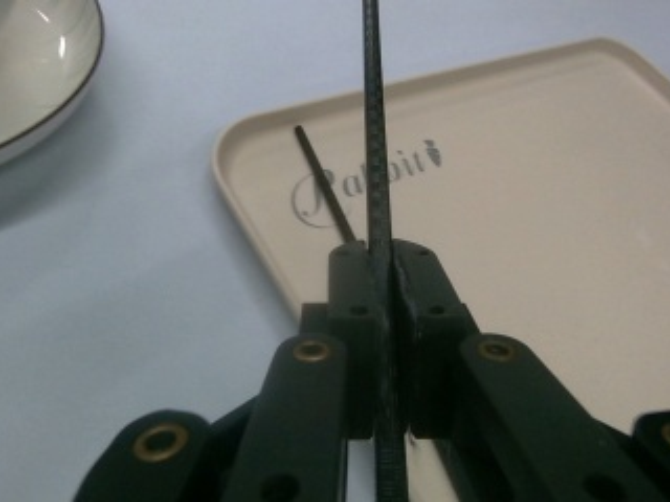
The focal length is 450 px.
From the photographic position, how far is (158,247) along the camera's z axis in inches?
7.42

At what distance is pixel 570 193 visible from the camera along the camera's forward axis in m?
0.28

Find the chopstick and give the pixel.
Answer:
(373,157)

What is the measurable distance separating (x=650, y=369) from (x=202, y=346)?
215 millimetres

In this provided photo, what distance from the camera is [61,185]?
0.625ft

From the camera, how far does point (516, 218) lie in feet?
0.82

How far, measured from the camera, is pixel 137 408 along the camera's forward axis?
15.6cm

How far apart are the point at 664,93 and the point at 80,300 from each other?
0.44m

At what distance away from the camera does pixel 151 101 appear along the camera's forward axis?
22.6 centimetres

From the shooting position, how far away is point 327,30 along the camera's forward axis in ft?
0.97

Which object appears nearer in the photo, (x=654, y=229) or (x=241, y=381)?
(x=241, y=381)

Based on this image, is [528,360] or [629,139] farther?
[629,139]

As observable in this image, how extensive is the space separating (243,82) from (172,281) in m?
0.13

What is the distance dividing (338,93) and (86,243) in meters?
0.15

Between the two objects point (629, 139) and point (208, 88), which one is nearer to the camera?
point (208, 88)

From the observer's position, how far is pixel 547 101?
1.049 feet

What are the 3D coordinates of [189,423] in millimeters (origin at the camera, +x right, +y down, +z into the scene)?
(-19, 23, 59)

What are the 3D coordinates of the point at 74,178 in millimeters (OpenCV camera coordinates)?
(-112, -31, 194)
